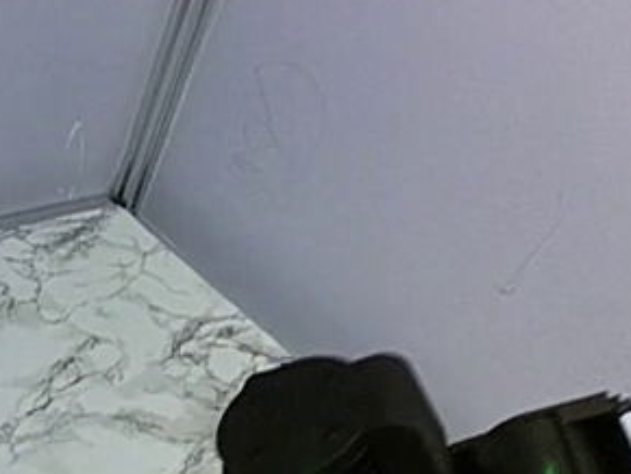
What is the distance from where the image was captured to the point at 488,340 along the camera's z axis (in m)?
0.70

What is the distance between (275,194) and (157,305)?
0.18 meters

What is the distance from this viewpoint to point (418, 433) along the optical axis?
0.23m

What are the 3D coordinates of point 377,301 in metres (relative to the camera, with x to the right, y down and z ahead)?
(0.065, 0.066, 0.764)

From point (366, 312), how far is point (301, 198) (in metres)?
0.14

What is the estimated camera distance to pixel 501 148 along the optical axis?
0.66 m

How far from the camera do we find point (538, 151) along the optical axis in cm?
64.2

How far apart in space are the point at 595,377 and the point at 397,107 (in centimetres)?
31.9

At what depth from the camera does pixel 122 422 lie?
1.902ft

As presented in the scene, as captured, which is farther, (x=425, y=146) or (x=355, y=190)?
(x=355, y=190)

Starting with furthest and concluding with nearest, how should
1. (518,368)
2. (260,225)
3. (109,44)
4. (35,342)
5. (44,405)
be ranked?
(260,225)
(109,44)
(518,368)
(35,342)
(44,405)

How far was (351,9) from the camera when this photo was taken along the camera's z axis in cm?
71.2

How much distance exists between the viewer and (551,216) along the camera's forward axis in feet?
2.13

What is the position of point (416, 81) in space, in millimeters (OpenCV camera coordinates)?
(99, -148, 693)

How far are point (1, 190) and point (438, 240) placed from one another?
0.46m

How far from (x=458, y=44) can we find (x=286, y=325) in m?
0.37

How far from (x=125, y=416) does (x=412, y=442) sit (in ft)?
1.35

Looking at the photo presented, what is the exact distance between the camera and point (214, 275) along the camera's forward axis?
0.88 metres

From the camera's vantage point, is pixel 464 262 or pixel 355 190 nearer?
pixel 464 262

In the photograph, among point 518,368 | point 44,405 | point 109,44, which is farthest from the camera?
point 109,44

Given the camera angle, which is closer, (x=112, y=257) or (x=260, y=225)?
(x=112, y=257)

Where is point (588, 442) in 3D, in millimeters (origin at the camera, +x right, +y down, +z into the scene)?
(111, 80, 274)

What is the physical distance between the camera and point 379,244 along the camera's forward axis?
0.75 m
